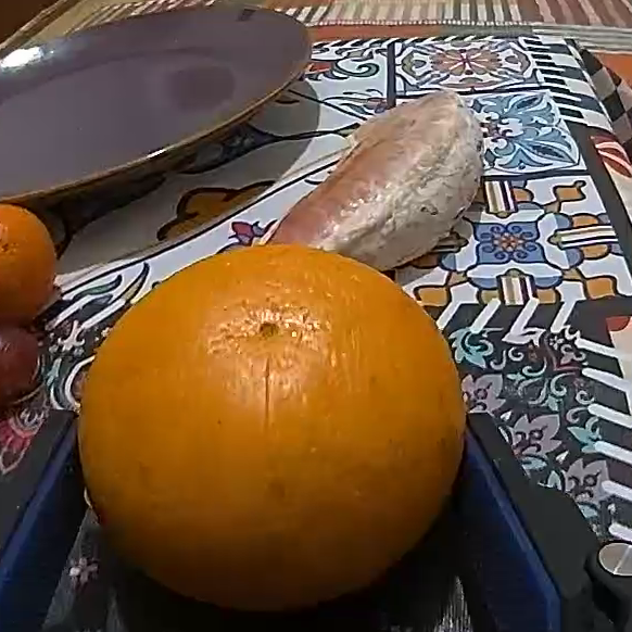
1. Keeping the large orange at pixel x=274, y=406 where it is, which way must the purple plate at pixel x=93, y=108 be moved to reach it, right or left?
A. left
B. right
B
2. On screen, is the large orange at pixel x=274, y=406 positioned down or up compared with the purple plate at pixel x=93, y=108?
A. up
B. down
B
3. Check this for me: is the large orange at pixel x=274, y=406 wider than 0.024 m?
A. No
B. Yes
B
4. Toward the purple plate at pixel x=93, y=108: does the large orange at pixel x=274, y=406 go closer to the camera or farther from the camera?
A. closer
B. farther
B
